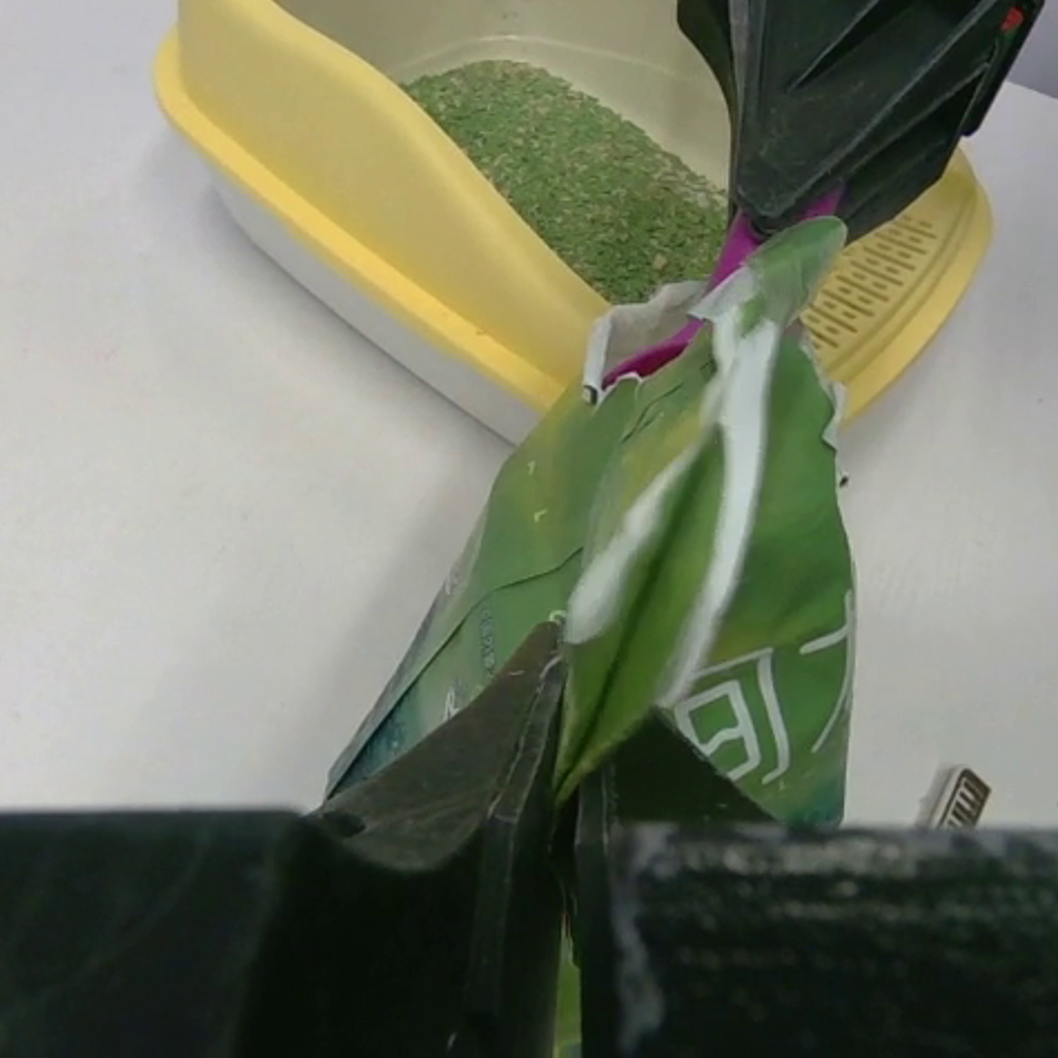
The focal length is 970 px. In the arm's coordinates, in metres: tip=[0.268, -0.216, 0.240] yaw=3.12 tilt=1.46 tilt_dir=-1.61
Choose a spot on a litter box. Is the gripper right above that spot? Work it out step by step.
Litter box: pixel (355, 194)
Where the gripper would land: (510, 926)
Error right in the picture ≈ -0.082 m
Error up in the picture ≈ 0.246 m
Picture right, in the arm's axes = (cos(yaw), sin(yaw)) = (cos(3.12), sin(3.12)) = (-1.000, 0.022)
Picture up, in the arm's axes = (-sin(yaw), cos(yaw)) = (-0.022, -1.000)
Move = error right * picture right + error up * picture up = -0.082 * (-1.000, 0.022) + 0.246 * (-0.022, -1.000) = (0.077, -0.248) m
Goal = tip + move = (0.268, -0.216) + (0.077, -0.248) = (0.345, -0.464) m
Length of the move = sqrt(0.077^2 + (-0.248)^2) = 0.260 m
Lined up (within 0.02 m)? 0.260 >= 0.02, so no
